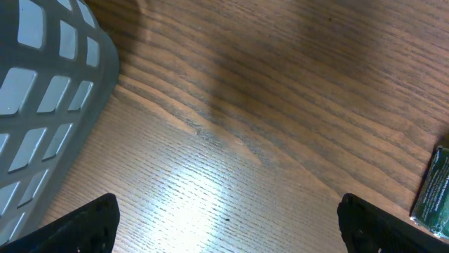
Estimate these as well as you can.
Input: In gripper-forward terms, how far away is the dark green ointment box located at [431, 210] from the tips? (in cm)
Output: 5.6 centimeters
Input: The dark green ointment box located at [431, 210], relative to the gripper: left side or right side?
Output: right
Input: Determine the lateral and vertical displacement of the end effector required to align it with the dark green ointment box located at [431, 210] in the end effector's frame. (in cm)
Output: right 15.6 centimeters / down 6.0 centimeters
